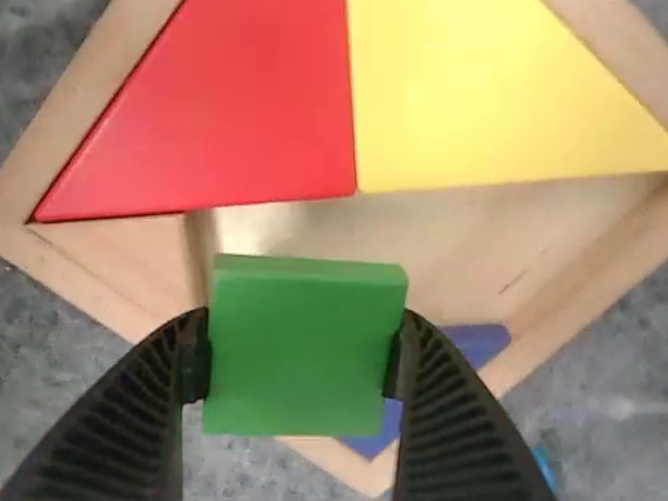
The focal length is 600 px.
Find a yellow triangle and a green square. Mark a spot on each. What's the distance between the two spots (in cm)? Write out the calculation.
Yellow triangle: pixel (472, 64), depth ≈ 12.4 cm
Green square: pixel (299, 316), depth ≈ 11.5 cm
Offset in the image plane ≈ 6.2 cm
Depth offset = 12.4 - 11.5 = 0.9 cm
Straight-line distance = √(offset in the image plane² + depth offset²) = √(6.2² + 0.9²) = 6.3 cm
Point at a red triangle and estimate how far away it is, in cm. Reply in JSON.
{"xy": [234, 102], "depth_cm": 12.8}
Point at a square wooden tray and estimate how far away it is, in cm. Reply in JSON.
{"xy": [75, 265], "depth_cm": 14.5}
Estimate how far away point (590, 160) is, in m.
0.13
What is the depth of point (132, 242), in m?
0.14
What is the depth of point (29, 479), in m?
0.08
